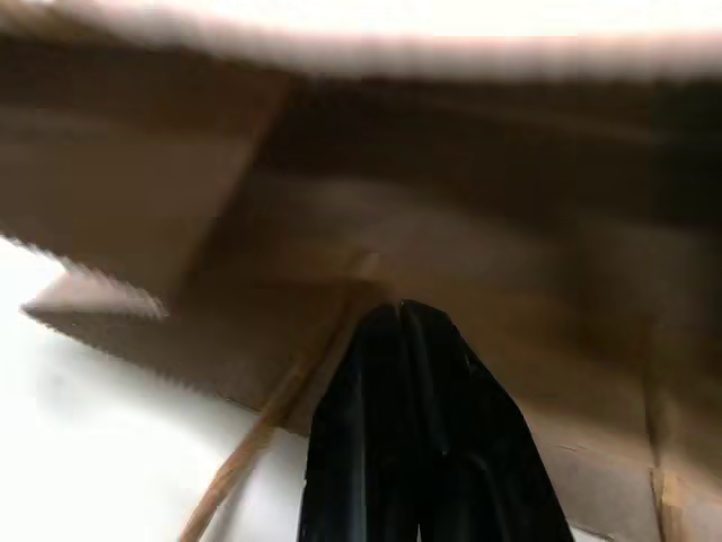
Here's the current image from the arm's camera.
- I need to know which is nearer the camera, the spot at pixel x=650, y=353 or the spot at pixel x=458, y=344.
- the spot at pixel x=458, y=344
- Which is farther away in this picture, the spot at pixel x=482, y=400 or the spot at pixel x=674, y=429?
- the spot at pixel x=674, y=429
- In this picture, how far from the camera is the spot at pixel x=663, y=427?
- about 9 centimeters
- Which object, the spot at pixel x=630, y=386 or the spot at pixel x=346, y=446, has more distance to the camera?
- the spot at pixel x=630, y=386
- For the log: distance between the spot at pixel x=674, y=429 and the spot at pixel x=346, y=446?
- about 7 centimeters
- So how far is the spot at pixel x=663, y=427 from the spot at pixel x=482, y=400?
- about 5 centimeters
